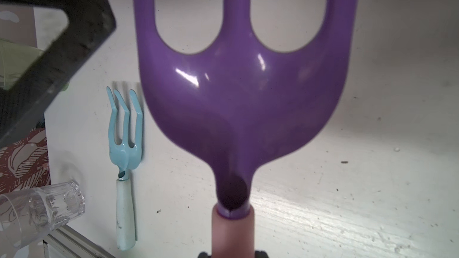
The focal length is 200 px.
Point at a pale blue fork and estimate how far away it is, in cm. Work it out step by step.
Position in the image: (125, 156)
Edges: (124, 101), (131, 248)
Span in the image = √((131 - 124)² + (248 - 101)²) = 147 px
Physical span ≈ 19.9 cm
Distance = focal length × physical span / span in the image = 200 × 19.9 / 147 = 27.1 cm
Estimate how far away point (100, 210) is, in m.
0.35
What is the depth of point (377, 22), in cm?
14.6
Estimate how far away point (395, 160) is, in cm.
15.2
